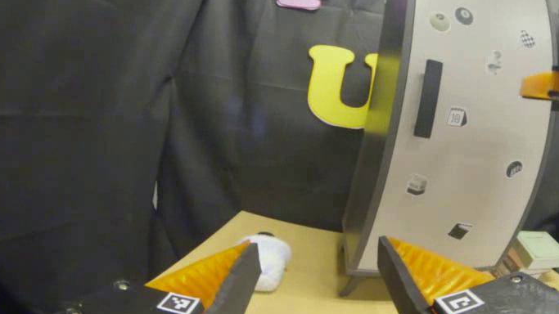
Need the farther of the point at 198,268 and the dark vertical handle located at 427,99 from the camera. dark vertical handle located at 427,99
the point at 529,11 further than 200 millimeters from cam yes
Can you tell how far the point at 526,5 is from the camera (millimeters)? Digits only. 294
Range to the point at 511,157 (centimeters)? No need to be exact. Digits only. 40
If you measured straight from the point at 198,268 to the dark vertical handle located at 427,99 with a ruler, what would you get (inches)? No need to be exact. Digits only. 18
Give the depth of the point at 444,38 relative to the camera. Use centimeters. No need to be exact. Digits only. 38
